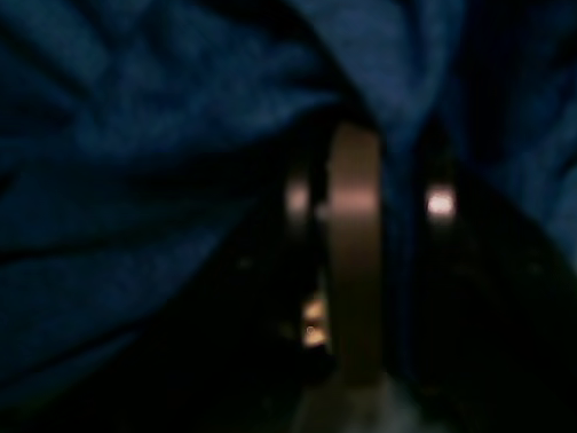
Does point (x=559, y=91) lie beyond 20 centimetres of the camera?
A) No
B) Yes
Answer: A
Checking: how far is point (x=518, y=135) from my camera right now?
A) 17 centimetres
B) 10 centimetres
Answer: B
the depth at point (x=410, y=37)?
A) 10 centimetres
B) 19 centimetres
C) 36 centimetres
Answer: A
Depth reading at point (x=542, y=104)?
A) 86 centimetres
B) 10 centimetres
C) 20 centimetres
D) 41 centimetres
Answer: B
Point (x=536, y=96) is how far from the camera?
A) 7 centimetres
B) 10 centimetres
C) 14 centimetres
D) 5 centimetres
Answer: B
